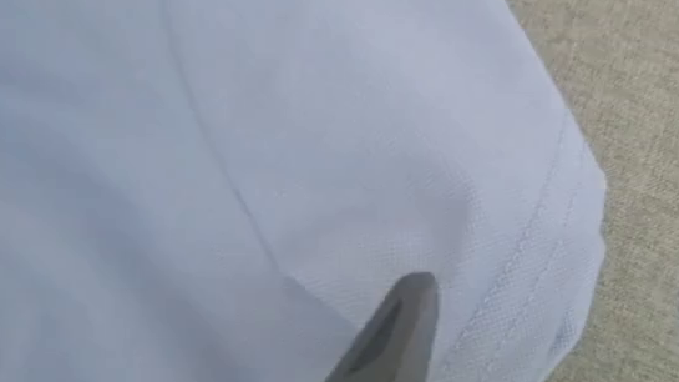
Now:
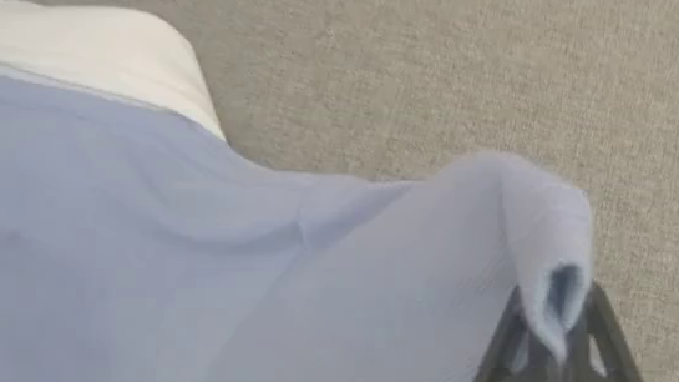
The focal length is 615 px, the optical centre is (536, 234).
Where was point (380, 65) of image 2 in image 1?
[635, 92]
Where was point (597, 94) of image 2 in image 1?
out of view
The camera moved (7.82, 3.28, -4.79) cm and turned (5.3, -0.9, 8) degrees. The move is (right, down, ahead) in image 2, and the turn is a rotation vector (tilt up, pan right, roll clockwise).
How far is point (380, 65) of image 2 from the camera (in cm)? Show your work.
Match in image 1: (635, 92)
Lens distortion: small
With the camera's turn undone = (635, 92) rotated by (-5.3, 0.9, -8) degrees = (627, 138)
Shift in x = 627 − 380 = 247 px
Pixels from centre = 627 − 536 = 91 px
Depth = (focal length × move right − pixels from centre × move ahead) ÷ shift = (615 × 7.82 − 91 × (-4.79)) ÷ 247 = (4809.3 − (-435.89)) ÷ 247 = 5245.19 ÷ 247 = 21.2 cm
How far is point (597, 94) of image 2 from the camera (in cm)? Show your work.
Match in image 1: out of view, so can't triangulate
Estimated depth ≈ 21.8 cm
